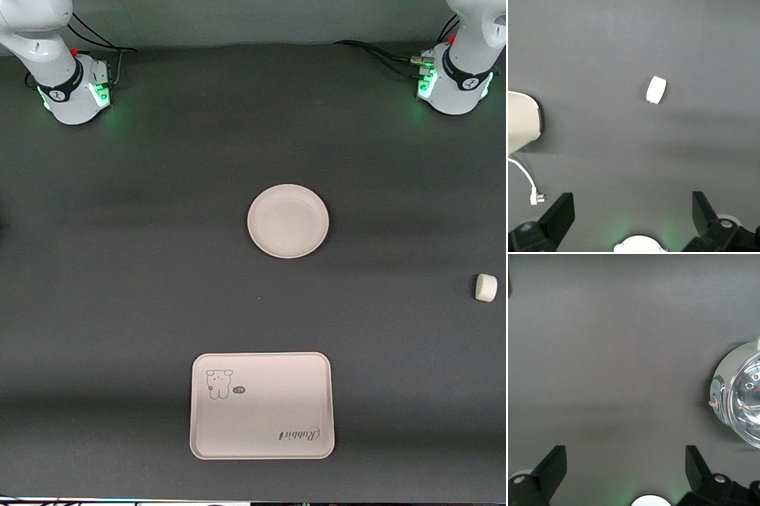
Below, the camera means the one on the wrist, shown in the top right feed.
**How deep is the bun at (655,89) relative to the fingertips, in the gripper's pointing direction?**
0.334 metres ahead.

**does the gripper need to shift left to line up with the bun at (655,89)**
No

